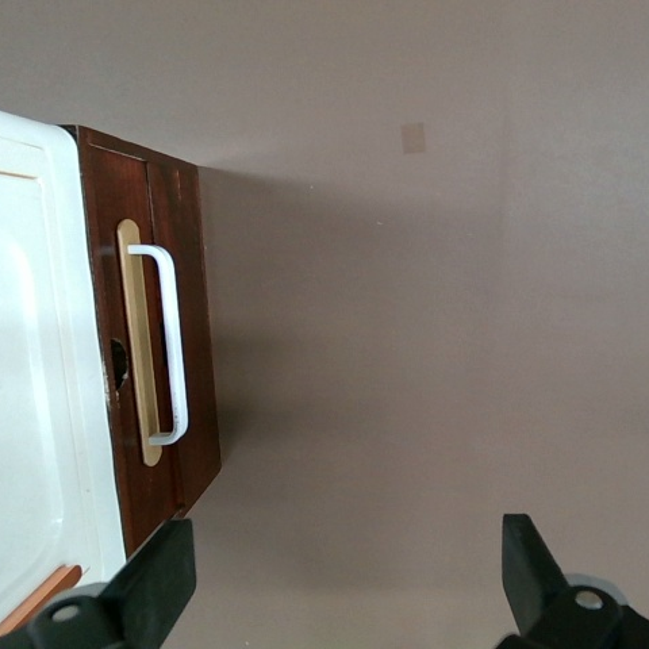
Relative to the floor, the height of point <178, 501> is 107 mm.
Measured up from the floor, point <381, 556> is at 0 mm.
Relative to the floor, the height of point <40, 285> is 244 mm.
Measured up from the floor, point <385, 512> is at 0 mm.
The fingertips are 405 mm off the floor.
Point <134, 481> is 173 mm above the floor.
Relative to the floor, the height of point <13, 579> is 295 mm.
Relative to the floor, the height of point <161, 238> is 87 mm.
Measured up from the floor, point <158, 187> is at 83 mm.
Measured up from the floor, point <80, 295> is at 206 mm.
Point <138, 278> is 142 mm above the floor.
